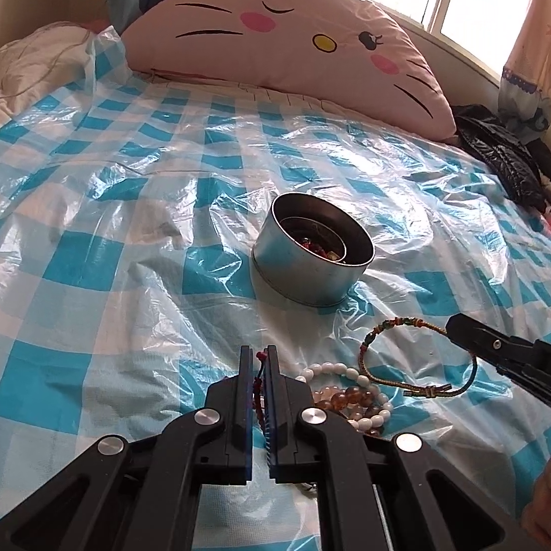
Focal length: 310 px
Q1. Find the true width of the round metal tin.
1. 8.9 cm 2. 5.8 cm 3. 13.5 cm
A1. 1. 8.9 cm

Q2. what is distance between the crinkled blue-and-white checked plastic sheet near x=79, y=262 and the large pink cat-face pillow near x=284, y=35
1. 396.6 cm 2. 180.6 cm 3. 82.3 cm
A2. 3. 82.3 cm

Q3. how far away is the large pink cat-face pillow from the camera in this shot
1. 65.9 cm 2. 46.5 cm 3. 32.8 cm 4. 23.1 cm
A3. 1. 65.9 cm

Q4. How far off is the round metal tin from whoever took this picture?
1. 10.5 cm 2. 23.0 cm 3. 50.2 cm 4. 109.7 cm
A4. 2. 23.0 cm

